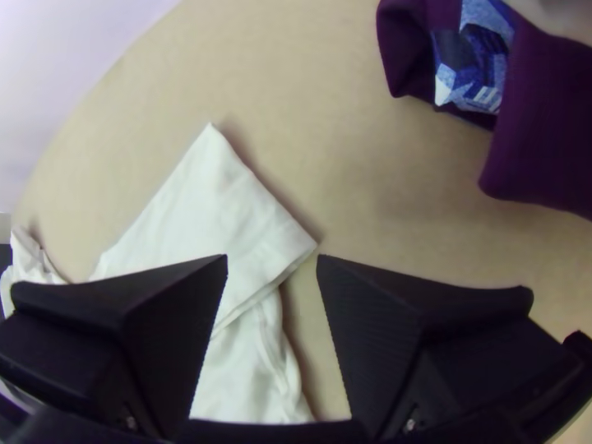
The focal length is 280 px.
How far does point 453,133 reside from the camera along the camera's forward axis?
12.6 cm

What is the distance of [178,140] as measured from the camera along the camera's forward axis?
0.194m

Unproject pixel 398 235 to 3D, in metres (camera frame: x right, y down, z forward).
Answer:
(0.052, 0.008, 0.138)

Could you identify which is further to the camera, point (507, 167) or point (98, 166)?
point (98, 166)

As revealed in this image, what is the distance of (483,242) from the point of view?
4.78 inches

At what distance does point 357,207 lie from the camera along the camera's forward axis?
0.147 m

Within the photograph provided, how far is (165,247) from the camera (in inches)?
7.77

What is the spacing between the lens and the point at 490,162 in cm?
7.7

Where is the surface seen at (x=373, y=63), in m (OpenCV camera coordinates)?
(0.047, -0.090, 0.141)

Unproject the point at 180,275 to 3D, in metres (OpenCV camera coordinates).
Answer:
(-0.030, 0.014, 0.069)

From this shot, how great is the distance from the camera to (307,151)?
0.513 feet

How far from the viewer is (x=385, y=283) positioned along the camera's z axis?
0.217ft

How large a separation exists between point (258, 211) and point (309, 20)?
0.133 metres

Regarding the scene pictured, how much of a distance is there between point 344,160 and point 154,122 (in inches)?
6.45

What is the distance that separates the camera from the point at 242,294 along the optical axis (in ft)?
0.563

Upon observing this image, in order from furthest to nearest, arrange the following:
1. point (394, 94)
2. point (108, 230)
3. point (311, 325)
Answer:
point (108, 230) → point (311, 325) → point (394, 94)

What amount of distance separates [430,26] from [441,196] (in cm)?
8.2

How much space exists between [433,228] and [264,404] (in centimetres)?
15.5

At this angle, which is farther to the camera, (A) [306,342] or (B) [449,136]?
(A) [306,342]

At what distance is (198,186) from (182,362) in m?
0.139

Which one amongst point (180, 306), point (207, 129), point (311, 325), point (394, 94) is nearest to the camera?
point (180, 306)

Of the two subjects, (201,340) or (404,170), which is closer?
(201,340)

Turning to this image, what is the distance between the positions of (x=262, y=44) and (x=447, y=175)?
0.147 meters
